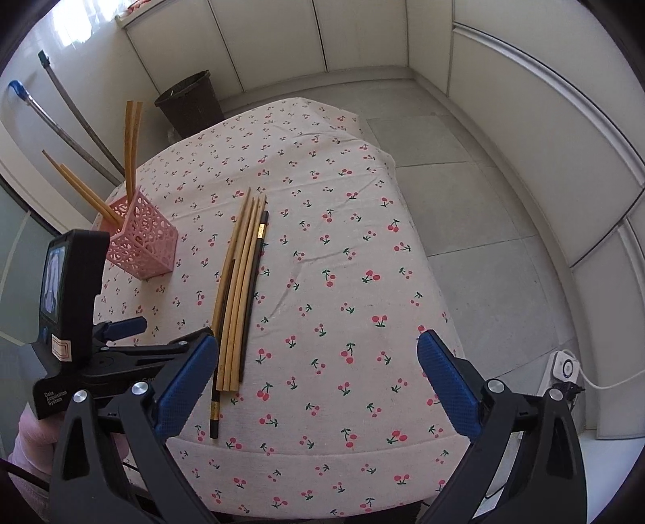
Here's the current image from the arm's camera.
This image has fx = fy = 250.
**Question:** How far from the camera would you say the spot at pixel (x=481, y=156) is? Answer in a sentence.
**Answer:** As far as I can tell, the spot at pixel (x=481, y=156) is 62.7 centimetres from the camera.

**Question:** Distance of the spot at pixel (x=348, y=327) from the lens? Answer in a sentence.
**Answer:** Relative to the camera, the spot at pixel (x=348, y=327) sits at a depth of 22.1 centimetres.

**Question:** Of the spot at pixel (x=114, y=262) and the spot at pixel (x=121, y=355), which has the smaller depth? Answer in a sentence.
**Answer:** Of the spot at pixel (x=114, y=262) and the spot at pixel (x=121, y=355), the camera is closer to the spot at pixel (x=121, y=355).

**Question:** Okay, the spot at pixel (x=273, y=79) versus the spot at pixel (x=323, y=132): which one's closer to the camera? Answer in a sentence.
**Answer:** Of the spot at pixel (x=323, y=132) and the spot at pixel (x=273, y=79), the one nearer the lens is the spot at pixel (x=323, y=132).

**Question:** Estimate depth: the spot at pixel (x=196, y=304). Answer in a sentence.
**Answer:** Looking through the camera, the spot at pixel (x=196, y=304) is about 26.0 centimetres away.

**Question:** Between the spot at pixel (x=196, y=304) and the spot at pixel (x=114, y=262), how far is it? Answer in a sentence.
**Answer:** The Euclidean distance from the spot at pixel (x=114, y=262) to the spot at pixel (x=196, y=304) measures 13.4 centimetres.

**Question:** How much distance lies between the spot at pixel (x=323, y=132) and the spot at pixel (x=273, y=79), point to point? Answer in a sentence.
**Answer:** The actual distance between the spot at pixel (x=323, y=132) and the spot at pixel (x=273, y=79) is close to 88.1 centimetres.

